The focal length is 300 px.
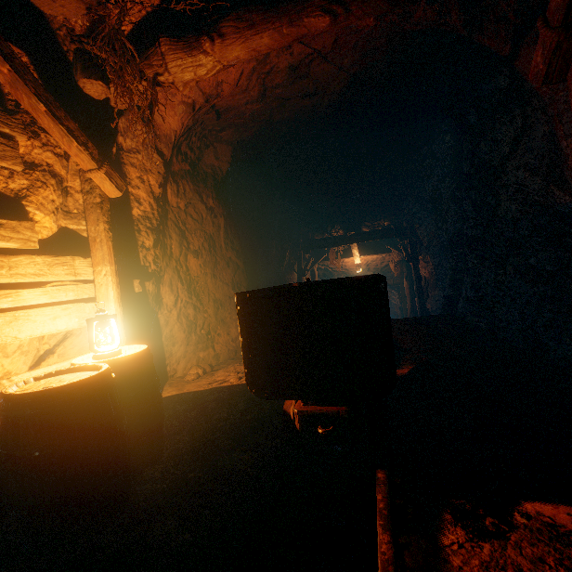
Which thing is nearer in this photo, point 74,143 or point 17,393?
point 17,393

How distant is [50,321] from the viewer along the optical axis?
9.09 feet

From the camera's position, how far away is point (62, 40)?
2751 millimetres

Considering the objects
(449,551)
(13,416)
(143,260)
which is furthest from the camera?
(143,260)

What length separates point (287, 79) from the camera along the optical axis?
447cm

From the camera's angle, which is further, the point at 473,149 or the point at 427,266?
the point at 427,266

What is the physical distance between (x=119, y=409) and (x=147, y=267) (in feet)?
8.65

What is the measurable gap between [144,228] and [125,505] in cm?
335

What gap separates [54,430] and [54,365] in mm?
1257

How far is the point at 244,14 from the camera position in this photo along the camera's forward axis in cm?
256

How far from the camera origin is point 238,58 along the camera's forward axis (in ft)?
9.22

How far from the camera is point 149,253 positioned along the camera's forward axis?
436 cm

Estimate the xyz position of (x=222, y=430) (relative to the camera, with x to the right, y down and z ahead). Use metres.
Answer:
(-0.69, 1.57, 3.22)

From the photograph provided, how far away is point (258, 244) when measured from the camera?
29.0 feet

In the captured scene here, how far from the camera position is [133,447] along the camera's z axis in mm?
2447

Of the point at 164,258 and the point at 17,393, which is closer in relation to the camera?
the point at 17,393

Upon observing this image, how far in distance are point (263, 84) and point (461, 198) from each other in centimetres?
461

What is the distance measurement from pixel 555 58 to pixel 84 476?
3971 millimetres

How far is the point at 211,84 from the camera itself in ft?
13.2

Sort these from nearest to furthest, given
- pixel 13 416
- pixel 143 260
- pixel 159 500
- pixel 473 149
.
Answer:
pixel 13 416 < pixel 159 500 < pixel 143 260 < pixel 473 149

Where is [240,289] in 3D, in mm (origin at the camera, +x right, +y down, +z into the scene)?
(-1068, 76, 6919)

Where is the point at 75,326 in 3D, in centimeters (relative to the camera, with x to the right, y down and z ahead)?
(-213, 41, 301)

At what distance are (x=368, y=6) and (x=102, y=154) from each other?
9.08ft
